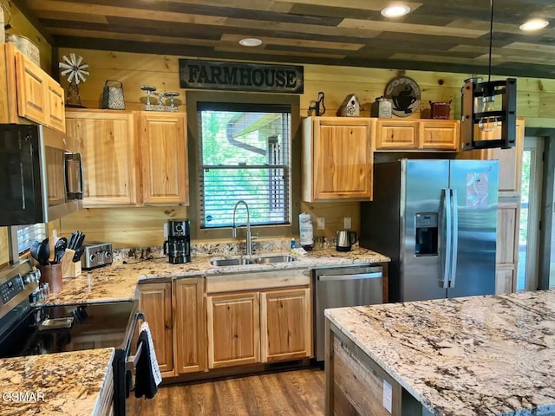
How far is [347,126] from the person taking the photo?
3.51 m

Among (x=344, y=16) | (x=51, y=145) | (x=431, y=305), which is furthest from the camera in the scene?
(x=344, y=16)

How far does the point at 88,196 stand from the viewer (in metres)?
3.03

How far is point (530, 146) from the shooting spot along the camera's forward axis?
4469 millimetres

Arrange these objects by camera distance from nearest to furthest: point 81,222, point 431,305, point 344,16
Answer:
point 431,305 → point 344,16 → point 81,222

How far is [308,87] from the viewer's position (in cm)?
372

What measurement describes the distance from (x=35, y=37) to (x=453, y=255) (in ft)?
11.5

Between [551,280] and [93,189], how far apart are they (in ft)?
16.3

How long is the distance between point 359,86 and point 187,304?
8.31 feet

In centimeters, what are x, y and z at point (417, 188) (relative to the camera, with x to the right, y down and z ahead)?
(113, -16, 322)

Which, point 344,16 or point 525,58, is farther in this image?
point 525,58

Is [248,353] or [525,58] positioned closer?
[248,353]

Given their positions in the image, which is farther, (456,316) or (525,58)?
(525,58)

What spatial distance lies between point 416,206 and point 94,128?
256 cm

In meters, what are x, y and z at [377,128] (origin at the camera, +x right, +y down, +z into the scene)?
(0.89, -0.71, 3.58)

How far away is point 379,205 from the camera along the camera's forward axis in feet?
11.7

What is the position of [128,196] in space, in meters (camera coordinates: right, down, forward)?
(-1.15, -0.09, 3.10)

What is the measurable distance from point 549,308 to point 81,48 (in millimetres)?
3632

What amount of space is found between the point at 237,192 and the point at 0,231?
6.41 feet

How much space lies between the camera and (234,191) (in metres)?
3.67

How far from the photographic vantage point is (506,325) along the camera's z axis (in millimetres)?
1791

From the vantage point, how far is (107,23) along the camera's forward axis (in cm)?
287

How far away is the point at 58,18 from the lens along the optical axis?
2.75 metres
